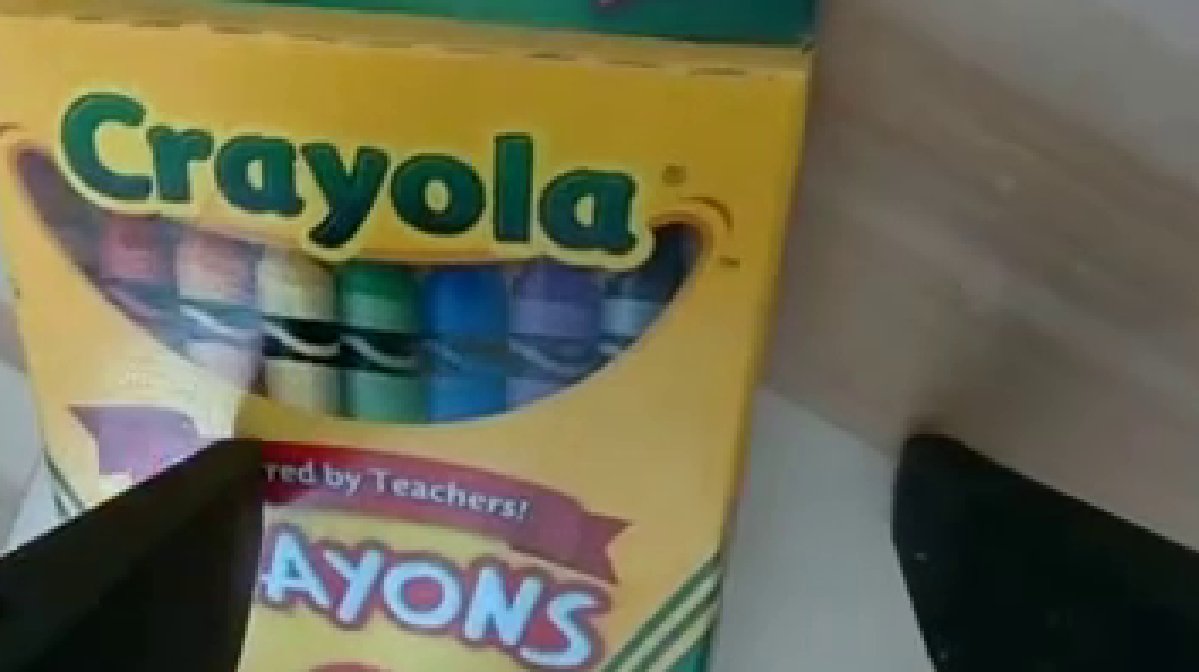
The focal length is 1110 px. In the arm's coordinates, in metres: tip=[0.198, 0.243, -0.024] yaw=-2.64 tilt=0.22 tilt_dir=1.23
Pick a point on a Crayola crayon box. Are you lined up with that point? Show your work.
Crayola crayon box: at (409, 327)
Spot straight below the gripper: (588, 485)
Error right in the image ≈ -0.014 m
Error up in the image ≈ 0.025 m
Image right, in the arm's axes = (cos(yaw), sin(yaw)) = (cos(-2.64), sin(-2.64)) = (-0.877, -0.481)
Image up, in the arm's axes = (-sin(yaw), cos(yaw)) = (0.481, -0.877)
Move = error right × image right + error up × image up = -0.014 × (-0.877, -0.481) + 0.025 × (0.481, -0.877) = (0.024, -0.015) m
New position = tip + move = (0.198, 0.243) + (0.024, -0.015) = (0.222, 0.228) m
Length of the move = √(0.024² + (-0.015)²) = 0.028 m
Lined up (within 0.02 m)? 0.028 ≥ 0.02, so no
